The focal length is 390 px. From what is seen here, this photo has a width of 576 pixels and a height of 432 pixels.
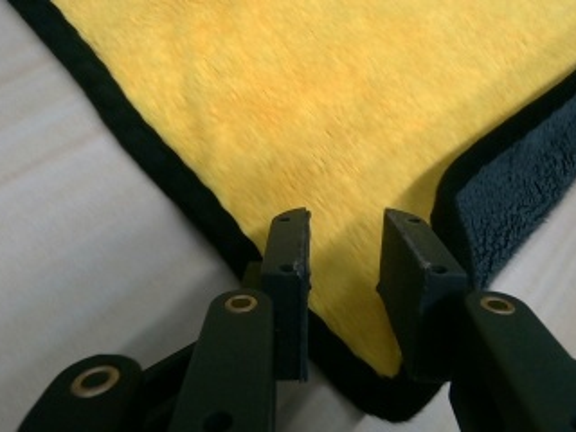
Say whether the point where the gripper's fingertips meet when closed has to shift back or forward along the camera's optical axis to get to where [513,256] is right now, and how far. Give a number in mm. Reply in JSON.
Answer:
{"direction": "forward", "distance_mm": 20}

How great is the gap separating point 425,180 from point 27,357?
0.425 feet

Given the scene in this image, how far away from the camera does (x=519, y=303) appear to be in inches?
2.67

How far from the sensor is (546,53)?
191mm

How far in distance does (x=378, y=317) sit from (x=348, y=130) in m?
0.068

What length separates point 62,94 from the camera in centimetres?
12.5

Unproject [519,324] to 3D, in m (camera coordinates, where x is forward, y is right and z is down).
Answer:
(0.062, 0.038, 0.018)

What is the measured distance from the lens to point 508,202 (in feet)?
0.445

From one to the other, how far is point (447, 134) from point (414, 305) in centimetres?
10.0

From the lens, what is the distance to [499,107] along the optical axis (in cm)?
16.7

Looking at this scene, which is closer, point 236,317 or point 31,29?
point 236,317

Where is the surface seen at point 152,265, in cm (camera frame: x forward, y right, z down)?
(11.0, -3.7, 1.4)

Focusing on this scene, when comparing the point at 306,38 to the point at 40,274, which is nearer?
the point at 40,274

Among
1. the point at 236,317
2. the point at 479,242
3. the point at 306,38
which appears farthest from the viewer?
the point at 306,38

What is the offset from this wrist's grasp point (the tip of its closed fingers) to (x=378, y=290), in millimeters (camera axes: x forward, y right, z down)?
(5, 11, 15)

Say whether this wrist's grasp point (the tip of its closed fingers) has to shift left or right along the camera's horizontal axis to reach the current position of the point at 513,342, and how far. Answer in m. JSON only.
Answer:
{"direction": "right", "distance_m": 0.018}

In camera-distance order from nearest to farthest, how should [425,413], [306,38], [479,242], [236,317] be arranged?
[236,317]
[425,413]
[479,242]
[306,38]

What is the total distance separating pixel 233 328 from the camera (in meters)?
0.063

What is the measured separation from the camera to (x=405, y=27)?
0.174 meters

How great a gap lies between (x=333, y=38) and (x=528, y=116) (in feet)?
0.299

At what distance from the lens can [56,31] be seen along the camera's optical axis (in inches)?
5.22

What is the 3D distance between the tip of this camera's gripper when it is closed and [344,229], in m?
0.015

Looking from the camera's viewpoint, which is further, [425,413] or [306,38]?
[306,38]

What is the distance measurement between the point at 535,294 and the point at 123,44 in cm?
16.8

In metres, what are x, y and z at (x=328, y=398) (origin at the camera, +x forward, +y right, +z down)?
(0.105, 0.011, 0.049)

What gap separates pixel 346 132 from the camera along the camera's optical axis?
0.143 meters

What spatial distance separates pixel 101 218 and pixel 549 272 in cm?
15.1
